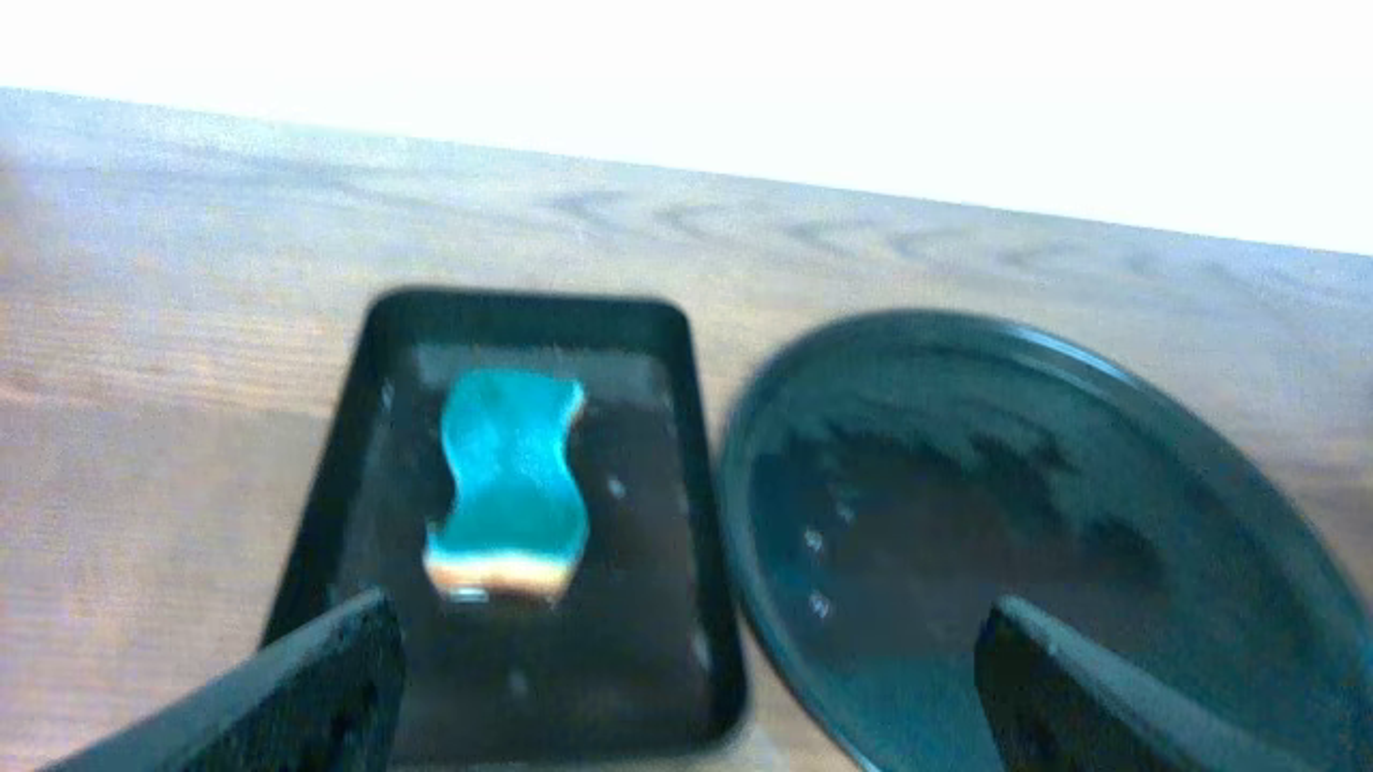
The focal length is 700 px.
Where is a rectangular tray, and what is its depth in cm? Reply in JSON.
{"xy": [597, 676], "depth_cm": 30.6}
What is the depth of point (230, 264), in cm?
46.0
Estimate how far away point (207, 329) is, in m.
0.42
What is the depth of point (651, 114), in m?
0.62
